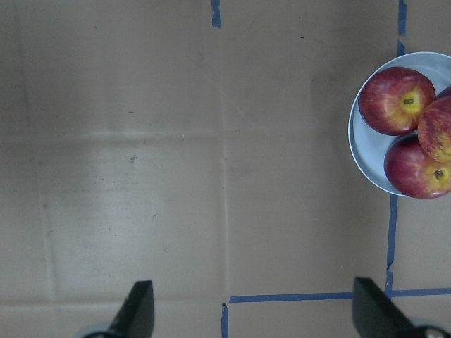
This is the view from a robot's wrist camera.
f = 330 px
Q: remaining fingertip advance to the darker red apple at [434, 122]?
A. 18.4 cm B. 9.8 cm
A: A
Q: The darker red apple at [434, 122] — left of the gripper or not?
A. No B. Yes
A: A
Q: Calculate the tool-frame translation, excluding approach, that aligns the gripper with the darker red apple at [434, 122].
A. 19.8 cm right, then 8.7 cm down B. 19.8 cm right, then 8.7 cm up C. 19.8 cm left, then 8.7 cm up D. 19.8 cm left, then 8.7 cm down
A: B
